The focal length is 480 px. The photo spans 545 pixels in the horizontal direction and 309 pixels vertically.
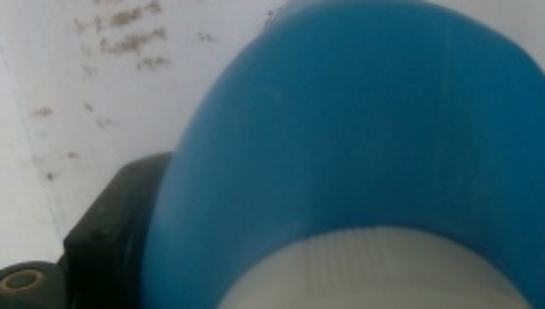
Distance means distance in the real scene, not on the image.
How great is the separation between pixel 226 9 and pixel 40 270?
0.491 ft

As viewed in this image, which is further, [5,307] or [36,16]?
[36,16]

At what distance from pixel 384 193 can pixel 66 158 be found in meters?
0.189

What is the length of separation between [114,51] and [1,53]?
0.053 m

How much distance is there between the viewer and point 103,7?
0.203 meters

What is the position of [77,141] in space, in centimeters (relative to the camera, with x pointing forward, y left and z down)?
(22.1, 9.2, -0.6)

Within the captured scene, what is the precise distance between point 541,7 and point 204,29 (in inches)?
5.74

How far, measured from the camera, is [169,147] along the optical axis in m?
0.222

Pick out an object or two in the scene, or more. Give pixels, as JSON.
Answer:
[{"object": "blue bottle", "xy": [364, 165]}]

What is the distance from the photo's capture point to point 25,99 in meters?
0.215

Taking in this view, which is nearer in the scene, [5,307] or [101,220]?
[5,307]

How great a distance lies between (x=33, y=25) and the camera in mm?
206

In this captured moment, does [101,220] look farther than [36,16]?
No

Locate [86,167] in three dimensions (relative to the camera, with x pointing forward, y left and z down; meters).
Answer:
(0.225, 0.090, 0.006)

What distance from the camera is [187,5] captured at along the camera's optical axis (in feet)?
0.666

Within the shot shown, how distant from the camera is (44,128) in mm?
219

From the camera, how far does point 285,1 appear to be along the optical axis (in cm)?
20.5

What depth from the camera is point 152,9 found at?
0.668ft
